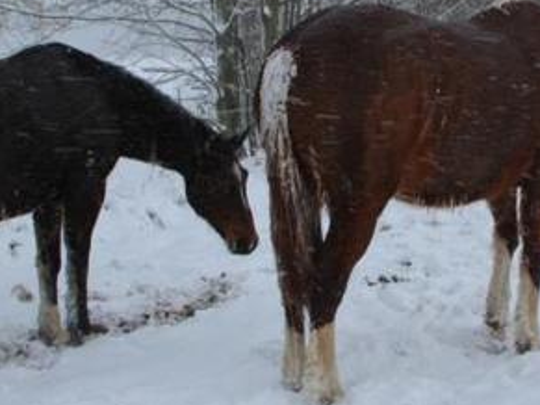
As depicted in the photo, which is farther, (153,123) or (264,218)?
(264,218)

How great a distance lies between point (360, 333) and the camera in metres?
4.93

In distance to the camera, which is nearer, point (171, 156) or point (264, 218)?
point (171, 156)

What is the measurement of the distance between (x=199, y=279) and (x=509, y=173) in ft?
9.14

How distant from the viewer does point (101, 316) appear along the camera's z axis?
5611mm

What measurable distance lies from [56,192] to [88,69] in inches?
30.1

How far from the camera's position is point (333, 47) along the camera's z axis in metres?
3.93

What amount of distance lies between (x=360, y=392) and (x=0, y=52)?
9730 mm

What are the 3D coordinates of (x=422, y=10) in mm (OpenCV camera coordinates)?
(2455, -3094, 13419)

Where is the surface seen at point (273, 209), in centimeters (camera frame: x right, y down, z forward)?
(2, 3, 411)

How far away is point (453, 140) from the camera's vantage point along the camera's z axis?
166 inches

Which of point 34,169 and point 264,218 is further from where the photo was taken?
point 264,218

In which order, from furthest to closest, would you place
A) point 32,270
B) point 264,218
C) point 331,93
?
point 264,218 > point 32,270 > point 331,93

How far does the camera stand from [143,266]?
680cm

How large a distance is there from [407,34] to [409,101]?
356 mm

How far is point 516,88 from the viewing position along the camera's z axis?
437 cm

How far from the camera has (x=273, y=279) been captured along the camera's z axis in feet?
20.6

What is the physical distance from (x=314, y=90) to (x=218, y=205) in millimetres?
1694

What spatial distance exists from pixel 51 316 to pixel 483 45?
2937 millimetres

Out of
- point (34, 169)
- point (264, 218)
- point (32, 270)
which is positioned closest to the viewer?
point (34, 169)

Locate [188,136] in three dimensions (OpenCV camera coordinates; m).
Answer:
(-0.51, -0.42, 5.37)

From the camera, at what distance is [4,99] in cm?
472

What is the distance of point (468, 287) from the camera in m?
5.90
